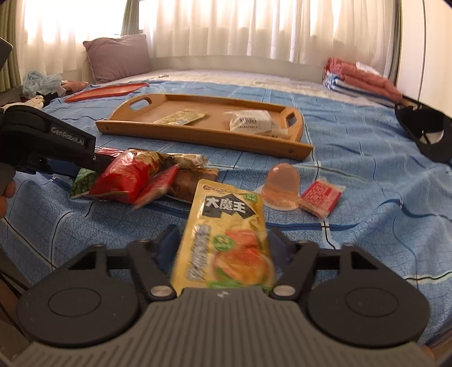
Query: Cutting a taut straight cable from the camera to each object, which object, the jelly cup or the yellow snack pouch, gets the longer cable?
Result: the jelly cup
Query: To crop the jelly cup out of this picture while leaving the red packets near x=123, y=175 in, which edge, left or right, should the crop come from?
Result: right
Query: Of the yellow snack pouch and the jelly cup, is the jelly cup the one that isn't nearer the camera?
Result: yes
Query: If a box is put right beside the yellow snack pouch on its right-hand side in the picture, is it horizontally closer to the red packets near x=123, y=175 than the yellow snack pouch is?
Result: no
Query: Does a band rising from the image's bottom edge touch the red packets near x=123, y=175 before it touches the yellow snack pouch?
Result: no
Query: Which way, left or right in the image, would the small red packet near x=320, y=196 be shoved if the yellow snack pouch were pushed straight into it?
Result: right
